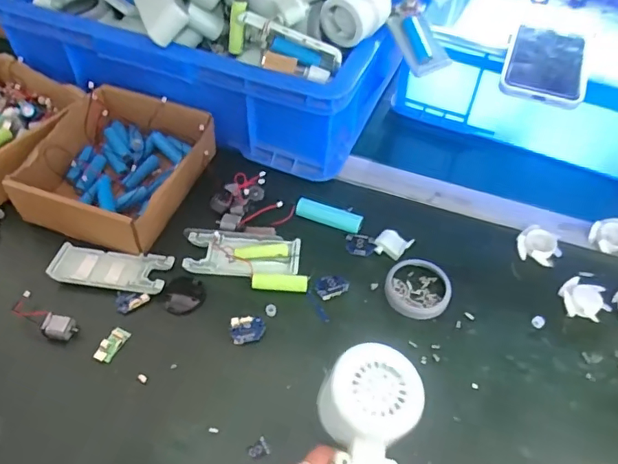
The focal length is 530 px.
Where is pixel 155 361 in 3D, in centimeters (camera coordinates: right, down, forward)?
(-12.6, 10.6, 43.7)

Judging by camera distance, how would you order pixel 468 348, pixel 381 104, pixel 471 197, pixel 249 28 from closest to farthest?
1. pixel 468 348
2. pixel 249 28
3. pixel 471 197
4. pixel 381 104

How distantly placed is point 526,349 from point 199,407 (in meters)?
0.28

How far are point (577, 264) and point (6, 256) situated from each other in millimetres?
540

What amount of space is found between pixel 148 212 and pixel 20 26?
27.5 cm

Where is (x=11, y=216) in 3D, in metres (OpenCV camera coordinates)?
(-0.297, -0.015, 0.533)

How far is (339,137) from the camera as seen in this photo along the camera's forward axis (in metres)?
0.58

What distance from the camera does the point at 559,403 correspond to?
0.42 metres

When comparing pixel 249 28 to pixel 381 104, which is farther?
pixel 381 104

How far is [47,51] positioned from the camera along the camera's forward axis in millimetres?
584

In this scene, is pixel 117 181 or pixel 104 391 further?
pixel 117 181

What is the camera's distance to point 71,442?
0.40 m

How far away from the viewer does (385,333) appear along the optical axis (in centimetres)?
46.0

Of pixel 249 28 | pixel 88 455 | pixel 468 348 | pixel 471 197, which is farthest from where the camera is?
pixel 471 197

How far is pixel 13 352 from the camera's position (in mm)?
442

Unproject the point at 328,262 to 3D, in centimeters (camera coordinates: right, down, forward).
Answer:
(1.8, 2.9, 50.4)

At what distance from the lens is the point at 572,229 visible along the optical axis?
53.6 centimetres

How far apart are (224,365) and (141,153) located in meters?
0.26

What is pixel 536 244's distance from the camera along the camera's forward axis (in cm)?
51.5

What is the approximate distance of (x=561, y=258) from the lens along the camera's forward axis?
50.8 centimetres

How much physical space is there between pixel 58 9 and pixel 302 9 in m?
0.28

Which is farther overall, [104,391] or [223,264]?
[223,264]

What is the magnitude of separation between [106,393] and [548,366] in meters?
0.36
